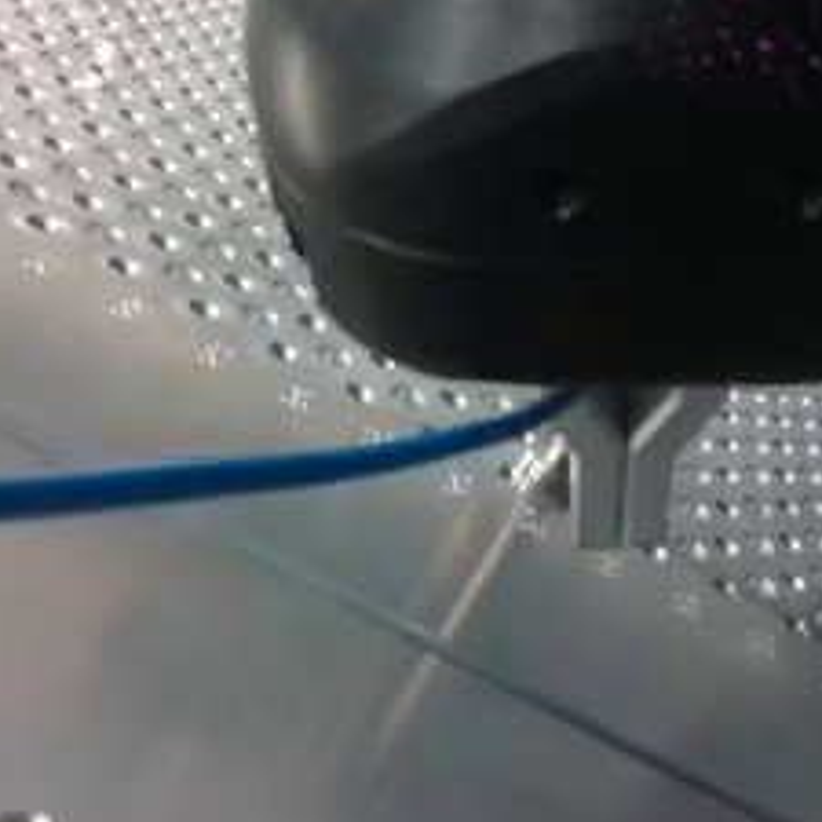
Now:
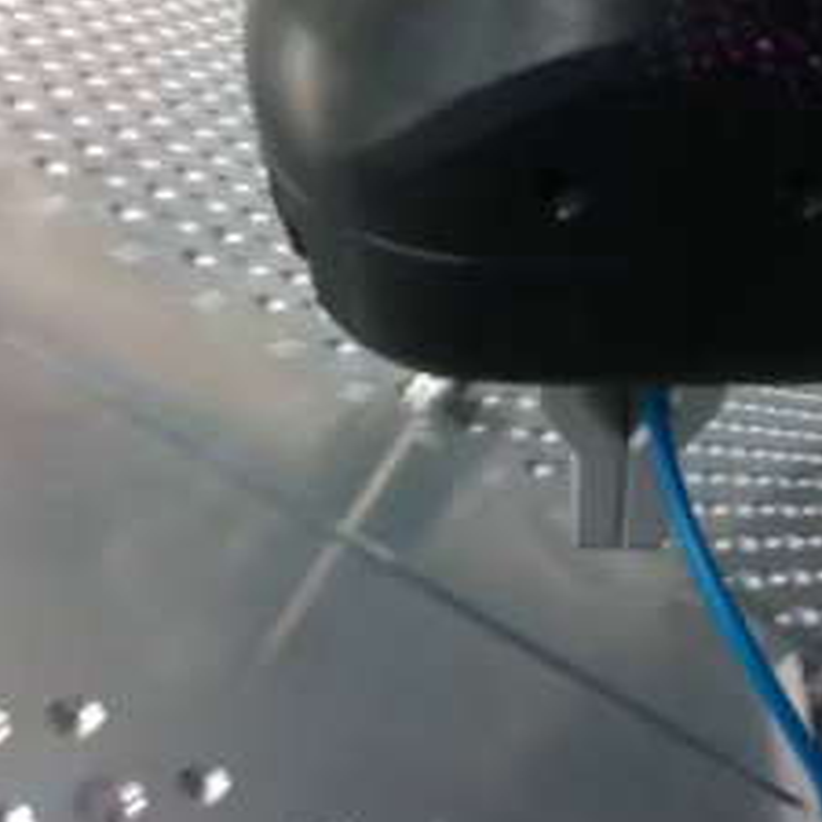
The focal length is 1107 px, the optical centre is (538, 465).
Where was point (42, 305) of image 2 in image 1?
[117, 420]
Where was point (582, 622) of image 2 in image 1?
[718, 733]
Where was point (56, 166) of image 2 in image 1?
[131, 264]
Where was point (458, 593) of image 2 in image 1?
[577, 711]
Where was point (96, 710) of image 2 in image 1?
out of view
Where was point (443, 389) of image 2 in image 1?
[544, 470]
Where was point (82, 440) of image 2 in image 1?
[160, 572]
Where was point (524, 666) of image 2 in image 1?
[657, 795]
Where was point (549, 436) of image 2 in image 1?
[665, 511]
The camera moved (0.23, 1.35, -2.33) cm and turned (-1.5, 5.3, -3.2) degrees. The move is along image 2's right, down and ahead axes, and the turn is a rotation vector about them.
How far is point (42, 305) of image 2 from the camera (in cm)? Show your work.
In image 1: (117, 420)
Lens distortion: small
Corrected for the turn = (117, 420) rotated by (1.5, -5.3, 3.2) degrees = (-1, 361)
Parallax in y = 361 − 305 = 56 px
Pixels from centre = 361 − 465 = -104 px
Depth = (focal length × move down − pixels from centre × move ahead) / parallax = (1107 × 1.35 − (-104) × (-2.33)) / 56 = (1494.45 − 242.32) / 56 = 1252.13 / 56 = 22.4 cm
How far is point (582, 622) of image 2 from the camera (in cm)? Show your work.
In image 1: (718, 733)
Lens distortion: small
Corrected for the turn = (718, 733) rotated by (1.5, -5.3, 3.2) degrees = (599, 707)
Parallax in y = 707 − 622 = 85 px
Pixels from centre = 707 − 465 = 242 px
Depth = (focal length × move down − pixels from centre × move ahead) / parallax = (1107 × 1.35 − 242 × (-2.33)) / 85 = (1494.45 − (-563.86)) / 85 = 2058.31 / 85 = 24.2 cm
